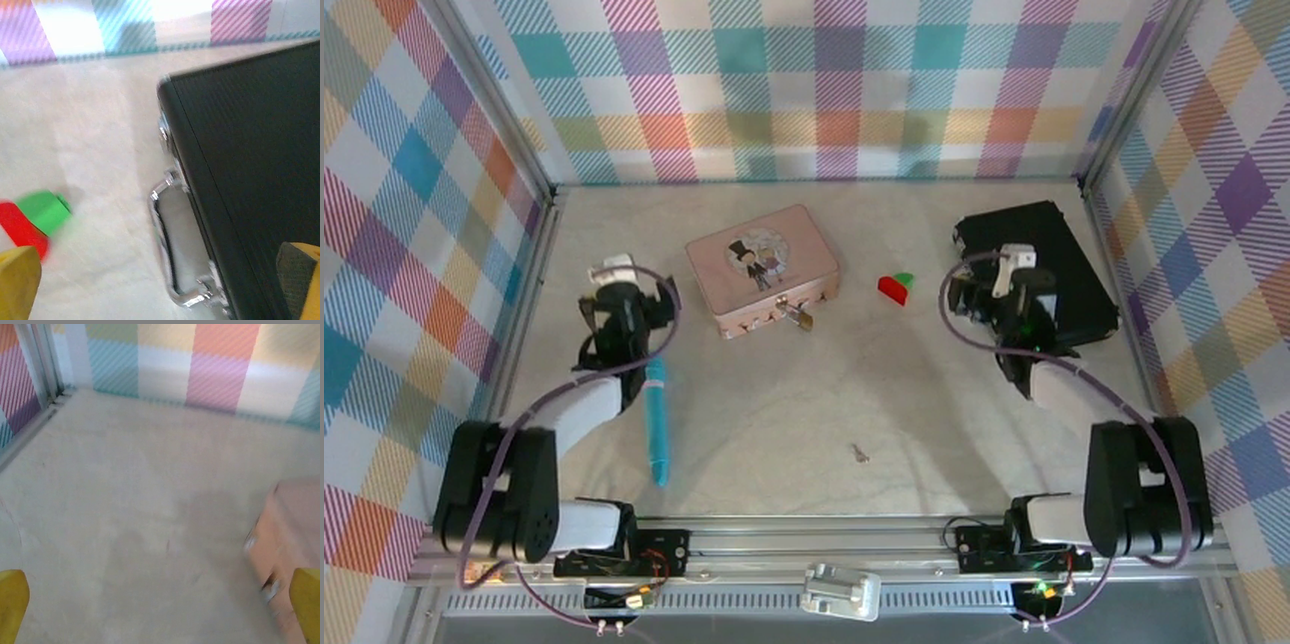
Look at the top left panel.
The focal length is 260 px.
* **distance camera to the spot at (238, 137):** 20.5 cm
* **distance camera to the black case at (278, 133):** 20.4 cm
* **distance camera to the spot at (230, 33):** 42.0 cm
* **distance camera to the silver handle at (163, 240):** 22.2 cm
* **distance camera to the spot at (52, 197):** 23.2 cm
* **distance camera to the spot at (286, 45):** 39.6 cm
